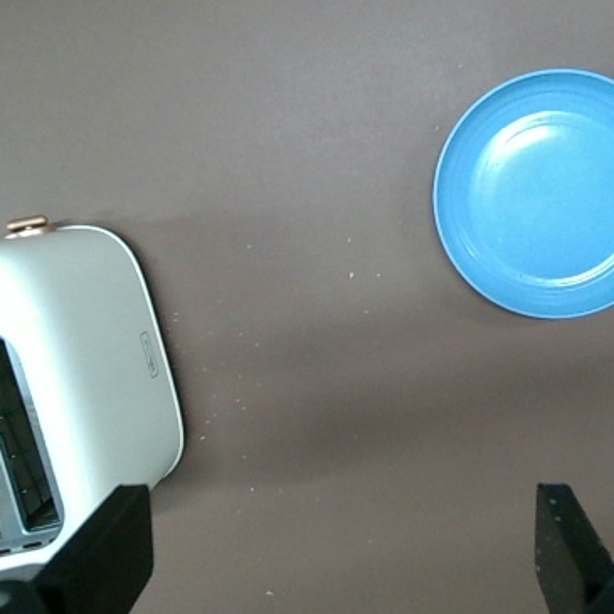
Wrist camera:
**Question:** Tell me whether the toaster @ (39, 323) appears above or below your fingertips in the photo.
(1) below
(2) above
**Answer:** 2

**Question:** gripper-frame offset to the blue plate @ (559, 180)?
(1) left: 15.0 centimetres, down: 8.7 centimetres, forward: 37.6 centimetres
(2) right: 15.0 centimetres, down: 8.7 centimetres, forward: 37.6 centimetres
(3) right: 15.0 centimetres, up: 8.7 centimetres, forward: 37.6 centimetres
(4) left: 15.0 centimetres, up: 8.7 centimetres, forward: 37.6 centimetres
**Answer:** 3

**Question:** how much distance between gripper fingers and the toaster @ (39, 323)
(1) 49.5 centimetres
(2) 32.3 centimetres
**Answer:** 2

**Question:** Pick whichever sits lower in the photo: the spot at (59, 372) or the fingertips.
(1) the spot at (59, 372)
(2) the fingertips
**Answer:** 2

